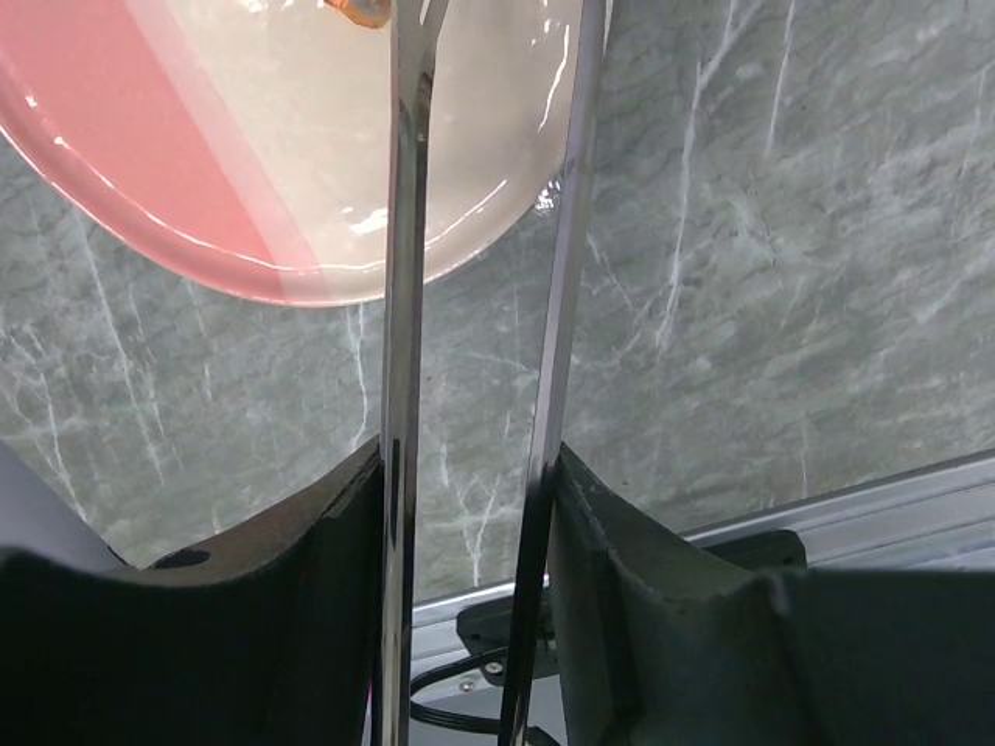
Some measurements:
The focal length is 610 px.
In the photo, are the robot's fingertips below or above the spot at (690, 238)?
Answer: Below.
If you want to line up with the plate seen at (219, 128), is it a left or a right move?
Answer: Left.
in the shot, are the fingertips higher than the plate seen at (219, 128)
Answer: No.
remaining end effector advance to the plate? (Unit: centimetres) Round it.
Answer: Approx. 12 centimeters.
